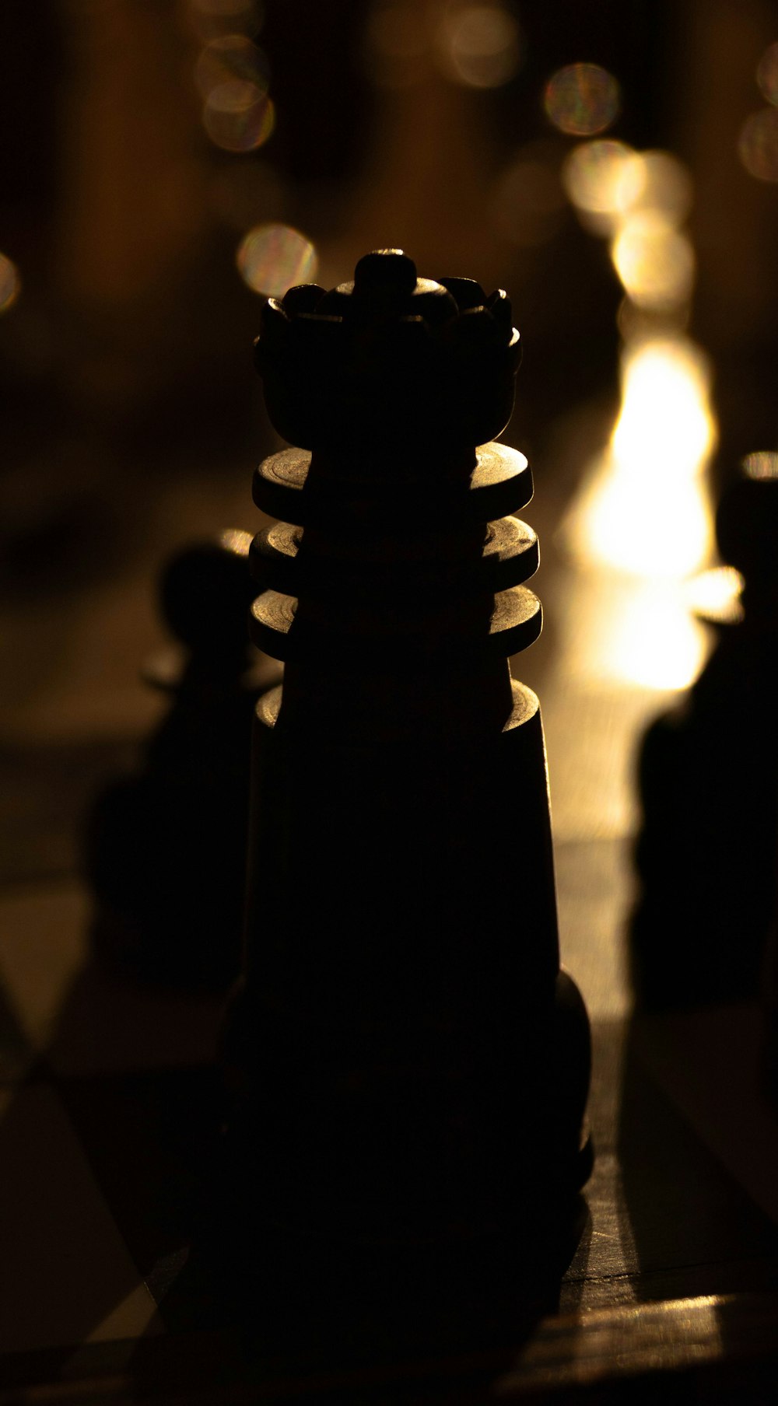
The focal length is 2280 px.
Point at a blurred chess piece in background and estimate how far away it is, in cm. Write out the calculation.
Location: (183, 788)
Opposite edges: (158, 981), (221, 534)
Apparent size = √((221 − 158)² + (981 − 534)²) = 451 px
Real size ≈ 4.7 cm
Distance from the camera = focal length × real size / apparent size = 2280 × 4.7 / 451 = 23.8 cm
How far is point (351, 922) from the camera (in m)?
0.202
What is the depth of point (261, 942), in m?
0.207
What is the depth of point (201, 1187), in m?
0.212
